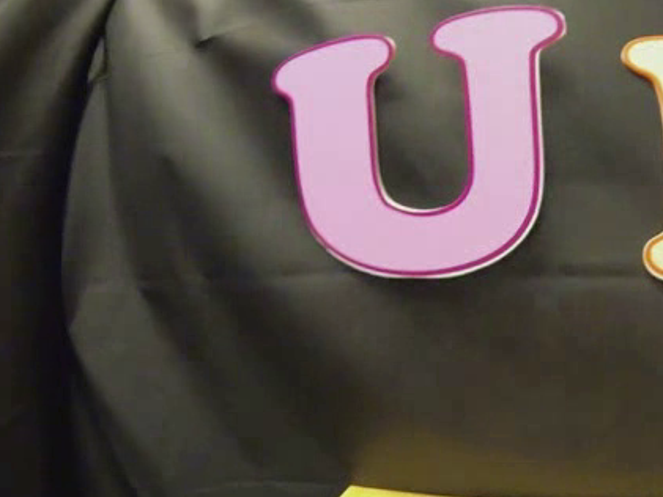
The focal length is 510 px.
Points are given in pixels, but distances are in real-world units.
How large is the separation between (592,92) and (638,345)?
0.196m

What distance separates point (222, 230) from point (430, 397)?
23.0 centimetres

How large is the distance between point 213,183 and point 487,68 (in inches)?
9.31

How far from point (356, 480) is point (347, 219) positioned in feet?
0.850

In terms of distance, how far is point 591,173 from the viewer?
28.4cm

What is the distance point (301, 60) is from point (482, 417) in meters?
0.343

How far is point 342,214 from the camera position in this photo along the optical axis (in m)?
0.369

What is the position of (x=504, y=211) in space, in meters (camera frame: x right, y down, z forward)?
(0.110, -0.029, 0.313)

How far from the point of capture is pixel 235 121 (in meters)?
0.407

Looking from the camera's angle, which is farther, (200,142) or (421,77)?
(200,142)

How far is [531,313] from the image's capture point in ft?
1.023

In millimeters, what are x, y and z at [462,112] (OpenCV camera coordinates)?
(80, -106, 323)

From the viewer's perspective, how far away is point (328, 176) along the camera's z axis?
0.371 m

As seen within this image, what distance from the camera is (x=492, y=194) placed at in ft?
1.035

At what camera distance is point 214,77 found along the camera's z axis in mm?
414

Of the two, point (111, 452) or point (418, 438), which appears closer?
point (418, 438)

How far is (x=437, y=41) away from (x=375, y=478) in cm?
40.2

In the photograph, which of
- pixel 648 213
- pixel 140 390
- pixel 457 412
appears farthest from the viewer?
pixel 140 390

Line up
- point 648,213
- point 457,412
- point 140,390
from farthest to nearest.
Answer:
point 140,390
point 457,412
point 648,213

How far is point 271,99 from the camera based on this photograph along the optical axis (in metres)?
0.391

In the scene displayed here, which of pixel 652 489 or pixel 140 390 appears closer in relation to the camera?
pixel 652 489

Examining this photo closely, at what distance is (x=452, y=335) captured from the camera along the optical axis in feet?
1.121

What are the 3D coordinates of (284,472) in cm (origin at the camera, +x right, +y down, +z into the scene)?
(-5.8, 23.6, 44.3)
